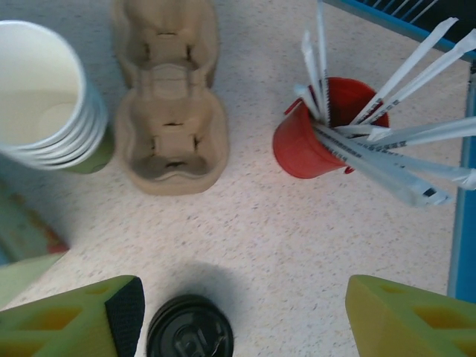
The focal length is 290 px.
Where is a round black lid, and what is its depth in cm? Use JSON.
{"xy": [189, 327], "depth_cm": 30.7}
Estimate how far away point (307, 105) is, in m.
0.294
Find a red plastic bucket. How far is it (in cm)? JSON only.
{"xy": [300, 152], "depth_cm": 33.4}
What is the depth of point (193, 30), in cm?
32.3
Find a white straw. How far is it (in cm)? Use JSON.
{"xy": [442, 29], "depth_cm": 25.1}
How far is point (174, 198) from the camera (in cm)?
36.4
